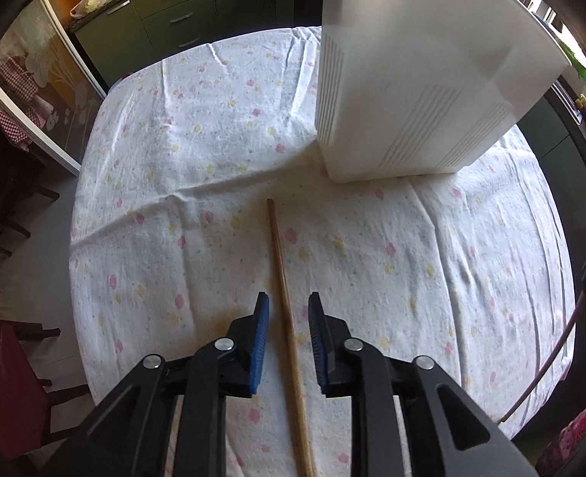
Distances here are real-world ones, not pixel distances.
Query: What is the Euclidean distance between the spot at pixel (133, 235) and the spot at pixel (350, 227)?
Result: about 16.2 cm
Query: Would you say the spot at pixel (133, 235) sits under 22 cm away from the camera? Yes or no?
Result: yes
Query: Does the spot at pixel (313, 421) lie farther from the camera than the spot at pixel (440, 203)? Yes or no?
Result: no
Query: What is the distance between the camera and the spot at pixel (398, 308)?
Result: about 14.1 cm
